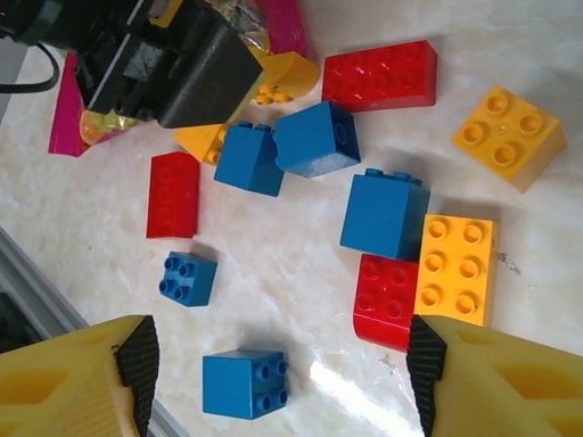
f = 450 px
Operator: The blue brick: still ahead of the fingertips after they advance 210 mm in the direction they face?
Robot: no
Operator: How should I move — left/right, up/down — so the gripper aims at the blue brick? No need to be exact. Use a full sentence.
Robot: Depth aside, aligning with the blue brick needs a move of 20 mm left and 145 mm down.
